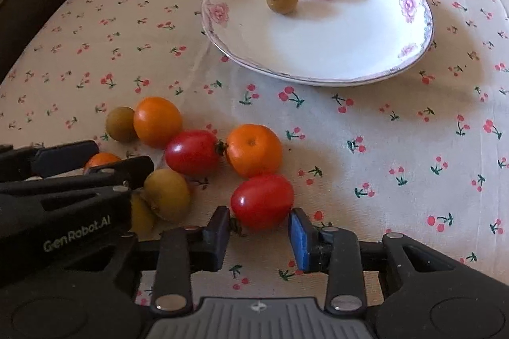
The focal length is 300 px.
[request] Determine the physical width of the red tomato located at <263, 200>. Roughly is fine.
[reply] Roughly 3 cm
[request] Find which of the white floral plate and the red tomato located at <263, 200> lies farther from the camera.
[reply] The white floral plate
